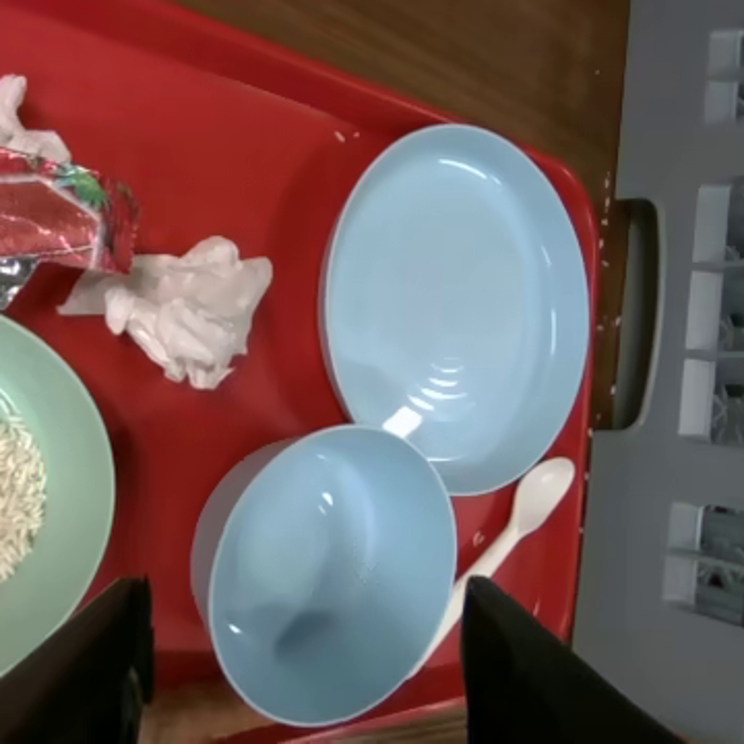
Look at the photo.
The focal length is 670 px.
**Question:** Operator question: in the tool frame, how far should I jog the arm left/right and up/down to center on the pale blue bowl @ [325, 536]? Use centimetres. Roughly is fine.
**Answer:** In the gripper's frame, pointing the fingers straight at the pale blue bowl @ [325, 536] calls for a shift of 1 centimetre right and 13 centimetres down.

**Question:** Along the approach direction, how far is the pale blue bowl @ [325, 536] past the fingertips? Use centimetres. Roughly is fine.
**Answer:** Along where the gripper points, the separation between its tips and the pale blue bowl @ [325, 536] is 18 centimetres.

